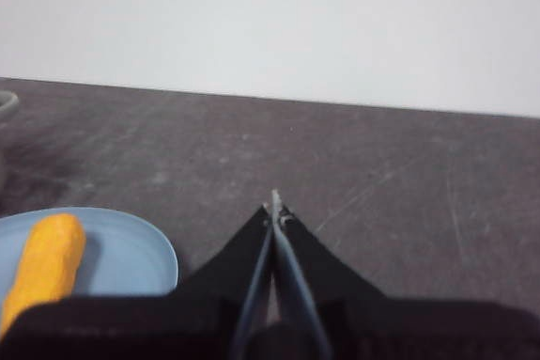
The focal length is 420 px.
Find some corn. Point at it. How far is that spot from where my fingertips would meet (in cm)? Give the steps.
Where the fingertips would meet: at (273, 214), depth ~ 13.4 cm
Corn: at (46, 271), depth ~ 29.1 cm
Ahead = object depth - fingertip depth = 29.1 - 13.4 = 15.7 cm
Right of the fingertips ~ -15.6 cm
Down from the fingertips ~ 6.9 cm
Straight-line distance = sqrt(ahead**2 + right**2 + down**2) = sqrt(15.7**2 + (-15.6)**2 + 6.9**2) = 23.2 cm
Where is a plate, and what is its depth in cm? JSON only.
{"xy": [126, 257], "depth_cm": 35.7}
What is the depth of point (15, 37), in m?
0.784
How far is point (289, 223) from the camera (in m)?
0.113
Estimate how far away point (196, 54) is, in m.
0.765
